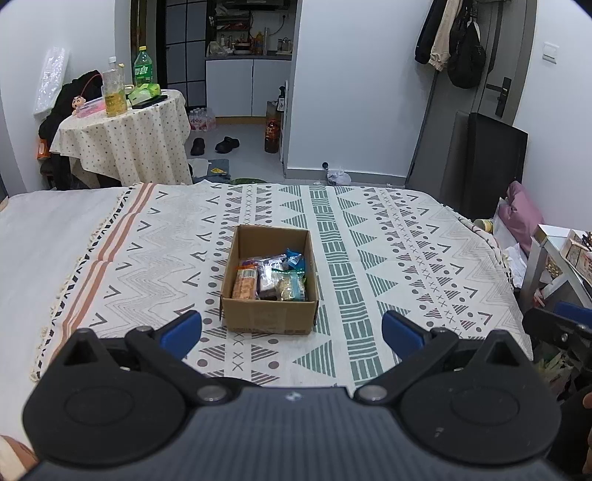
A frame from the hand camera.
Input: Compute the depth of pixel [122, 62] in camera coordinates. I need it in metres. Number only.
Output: 1.242
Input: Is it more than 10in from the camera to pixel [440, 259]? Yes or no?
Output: yes
